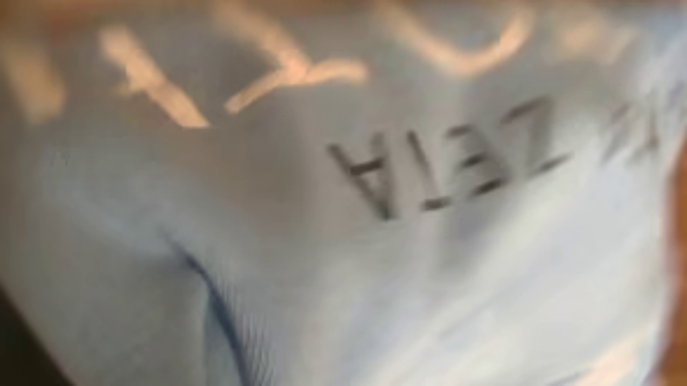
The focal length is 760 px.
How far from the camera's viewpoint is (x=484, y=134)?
0.20 m

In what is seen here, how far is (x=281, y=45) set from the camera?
183 millimetres

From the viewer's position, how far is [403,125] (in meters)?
0.19

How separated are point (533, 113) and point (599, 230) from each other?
4.6 cm

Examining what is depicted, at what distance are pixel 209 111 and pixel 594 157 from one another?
10.9 cm

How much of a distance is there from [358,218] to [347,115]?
0.03m

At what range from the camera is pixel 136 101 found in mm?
167

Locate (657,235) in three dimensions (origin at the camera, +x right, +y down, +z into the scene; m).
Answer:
(0.095, 0.014, 0.254)

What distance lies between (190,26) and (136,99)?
0.02m

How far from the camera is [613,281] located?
244 mm

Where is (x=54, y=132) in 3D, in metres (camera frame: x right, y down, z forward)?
(-0.062, -0.013, 0.157)

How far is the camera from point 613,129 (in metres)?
0.22

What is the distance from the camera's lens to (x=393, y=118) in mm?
193

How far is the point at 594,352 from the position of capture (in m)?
0.25

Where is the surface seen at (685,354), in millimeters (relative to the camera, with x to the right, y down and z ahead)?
(116, 56, 282)

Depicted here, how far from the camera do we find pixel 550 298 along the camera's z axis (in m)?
0.23

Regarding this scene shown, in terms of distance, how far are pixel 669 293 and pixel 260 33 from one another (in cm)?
16.6

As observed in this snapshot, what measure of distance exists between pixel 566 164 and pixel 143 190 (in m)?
0.12
